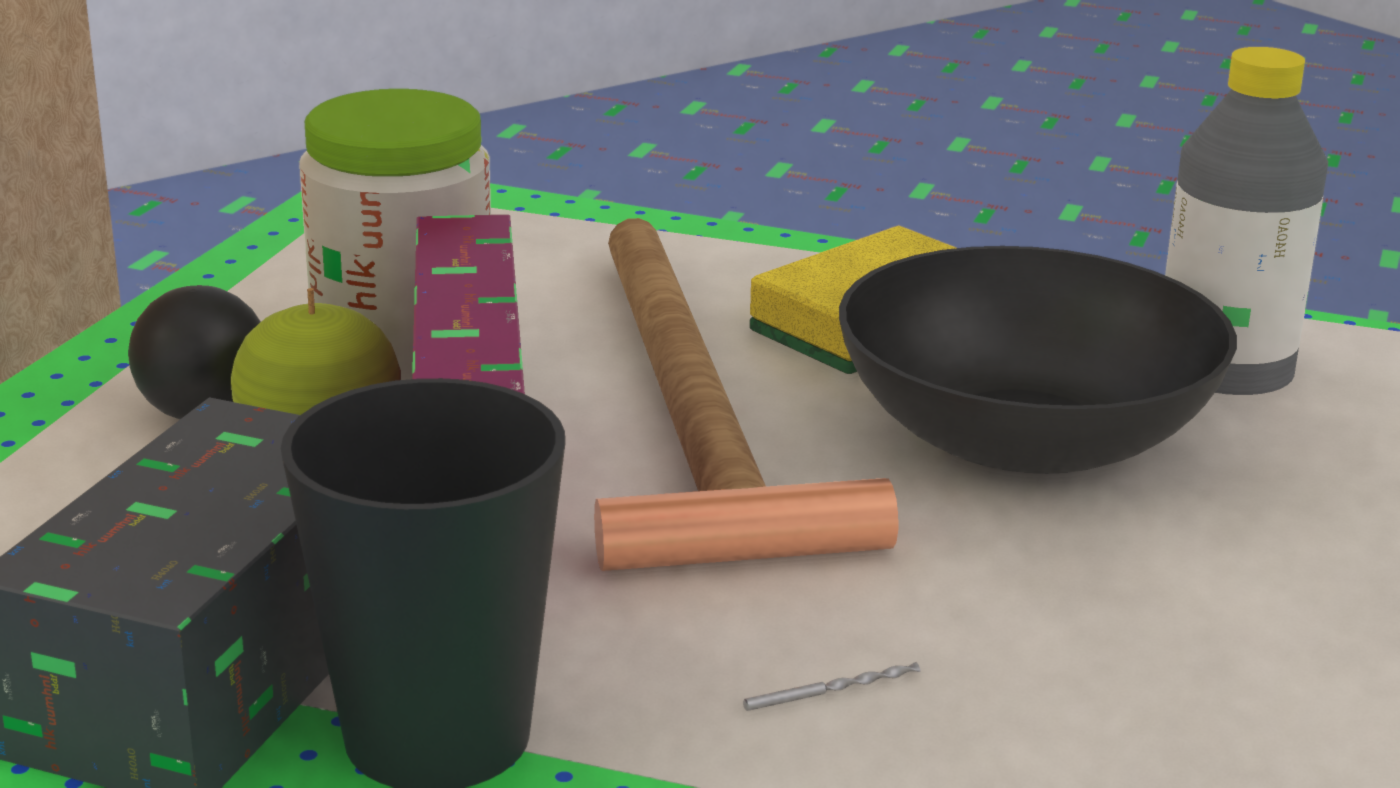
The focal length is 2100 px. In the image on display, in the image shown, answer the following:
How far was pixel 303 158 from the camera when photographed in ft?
2.899

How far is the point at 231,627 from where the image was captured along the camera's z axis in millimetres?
640

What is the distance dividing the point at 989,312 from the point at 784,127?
308.0cm

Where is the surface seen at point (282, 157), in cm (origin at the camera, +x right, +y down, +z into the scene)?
(-75.1, -42.6, 377.4)

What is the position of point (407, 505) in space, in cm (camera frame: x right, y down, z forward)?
(-8.3, 3.2, 59.5)

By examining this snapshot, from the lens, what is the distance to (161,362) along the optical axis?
84.1cm

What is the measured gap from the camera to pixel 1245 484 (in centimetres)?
84.3

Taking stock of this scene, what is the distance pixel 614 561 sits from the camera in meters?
0.762

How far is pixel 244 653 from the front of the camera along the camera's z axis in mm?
651

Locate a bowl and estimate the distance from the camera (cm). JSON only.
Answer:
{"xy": [1035, 354], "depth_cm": 92.1}

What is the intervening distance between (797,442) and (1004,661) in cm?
17.3

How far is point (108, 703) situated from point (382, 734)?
0.083 m

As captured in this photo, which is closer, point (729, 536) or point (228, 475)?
point (228, 475)

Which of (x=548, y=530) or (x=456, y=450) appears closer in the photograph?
(x=548, y=530)

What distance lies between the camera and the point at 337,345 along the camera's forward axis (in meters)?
0.813

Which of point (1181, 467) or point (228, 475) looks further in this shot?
point (1181, 467)

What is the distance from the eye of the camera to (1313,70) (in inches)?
171.53

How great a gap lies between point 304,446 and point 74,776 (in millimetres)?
127
